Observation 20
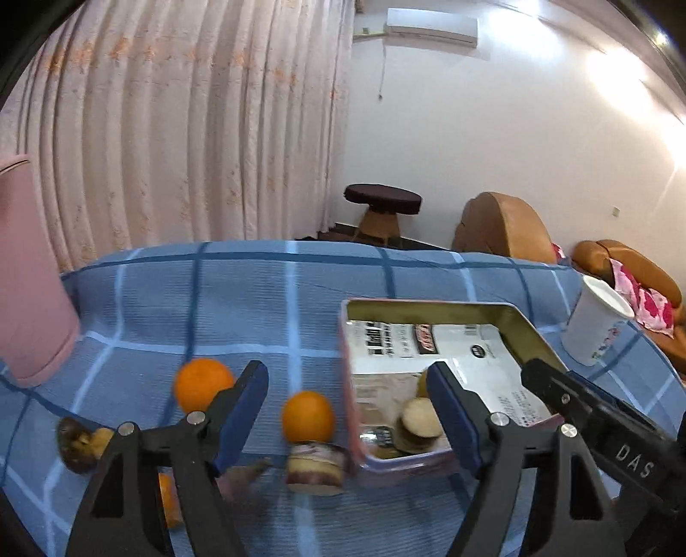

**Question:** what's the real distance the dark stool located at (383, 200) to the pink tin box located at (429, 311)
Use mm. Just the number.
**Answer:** 1745

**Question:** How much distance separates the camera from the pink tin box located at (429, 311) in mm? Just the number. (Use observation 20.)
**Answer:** 263

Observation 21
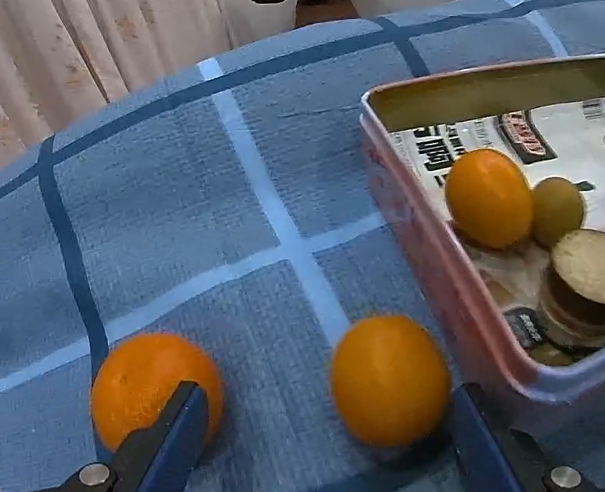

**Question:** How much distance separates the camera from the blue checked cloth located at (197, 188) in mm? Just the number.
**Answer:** 208

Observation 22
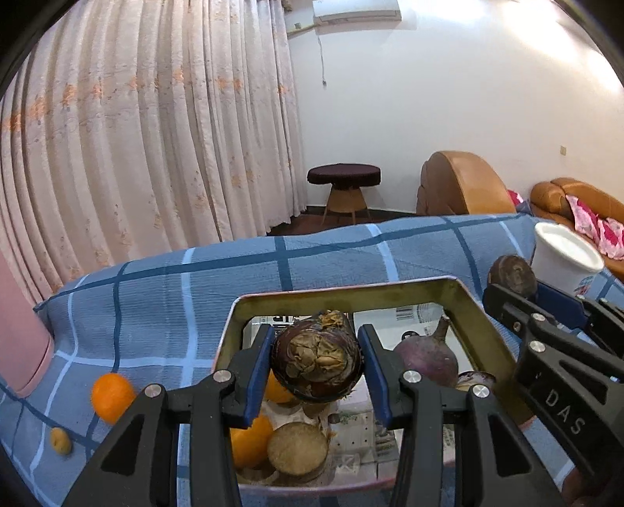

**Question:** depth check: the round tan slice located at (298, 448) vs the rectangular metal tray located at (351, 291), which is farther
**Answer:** rectangular metal tray

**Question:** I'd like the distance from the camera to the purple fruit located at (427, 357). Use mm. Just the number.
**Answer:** 128

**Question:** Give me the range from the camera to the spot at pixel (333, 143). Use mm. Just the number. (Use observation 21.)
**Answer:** 214

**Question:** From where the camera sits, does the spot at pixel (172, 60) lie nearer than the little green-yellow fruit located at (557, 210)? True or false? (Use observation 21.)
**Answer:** false

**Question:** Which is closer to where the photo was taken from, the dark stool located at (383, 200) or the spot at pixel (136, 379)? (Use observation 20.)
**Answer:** spot at pixel (136, 379)

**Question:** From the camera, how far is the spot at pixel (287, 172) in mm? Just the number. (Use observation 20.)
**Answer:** 1615

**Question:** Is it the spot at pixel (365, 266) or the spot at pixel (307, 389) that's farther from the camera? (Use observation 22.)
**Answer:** spot at pixel (365, 266)

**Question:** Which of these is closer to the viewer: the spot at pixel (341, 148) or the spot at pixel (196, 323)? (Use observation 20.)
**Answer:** spot at pixel (196, 323)

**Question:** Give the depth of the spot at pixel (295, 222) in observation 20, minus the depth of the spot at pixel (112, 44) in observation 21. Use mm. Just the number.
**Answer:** 751

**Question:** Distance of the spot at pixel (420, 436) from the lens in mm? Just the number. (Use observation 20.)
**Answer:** 142

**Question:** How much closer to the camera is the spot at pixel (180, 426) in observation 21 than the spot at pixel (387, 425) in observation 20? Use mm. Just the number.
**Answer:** 84

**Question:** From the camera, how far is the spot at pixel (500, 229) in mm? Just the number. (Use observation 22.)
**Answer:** 259

